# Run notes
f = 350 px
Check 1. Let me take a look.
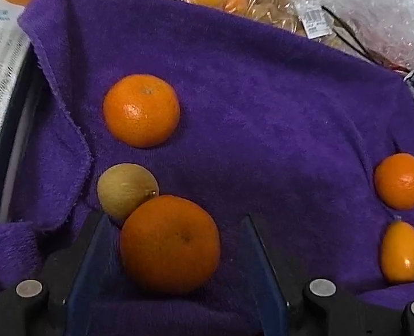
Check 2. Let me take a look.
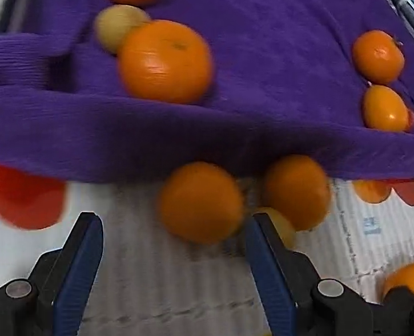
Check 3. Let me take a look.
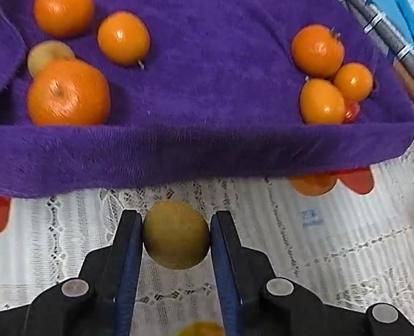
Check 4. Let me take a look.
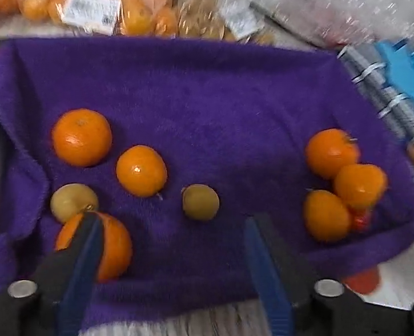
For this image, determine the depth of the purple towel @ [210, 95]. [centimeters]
roughly 30.6 centimeters

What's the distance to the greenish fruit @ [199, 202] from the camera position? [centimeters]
roughly 22.5 centimeters

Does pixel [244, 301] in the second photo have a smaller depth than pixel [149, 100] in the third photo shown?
yes

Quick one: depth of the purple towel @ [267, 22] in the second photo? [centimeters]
roughly 23.5 centimeters

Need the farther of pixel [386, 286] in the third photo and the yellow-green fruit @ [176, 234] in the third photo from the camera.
pixel [386, 286] in the third photo

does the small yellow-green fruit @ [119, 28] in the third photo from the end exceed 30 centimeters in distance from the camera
no

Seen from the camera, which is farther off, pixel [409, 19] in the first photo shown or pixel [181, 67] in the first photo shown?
pixel [409, 19] in the first photo shown

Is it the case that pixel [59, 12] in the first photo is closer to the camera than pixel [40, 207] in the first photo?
no

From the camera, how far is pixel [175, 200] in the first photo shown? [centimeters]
roughly 14.2 centimeters

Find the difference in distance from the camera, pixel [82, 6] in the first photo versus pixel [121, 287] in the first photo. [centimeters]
roughly 5.8 centimeters

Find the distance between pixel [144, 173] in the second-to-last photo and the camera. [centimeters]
roughly 16.5 centimeters

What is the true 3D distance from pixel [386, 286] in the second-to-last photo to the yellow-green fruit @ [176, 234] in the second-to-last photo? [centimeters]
roughly 16.4 centimeters

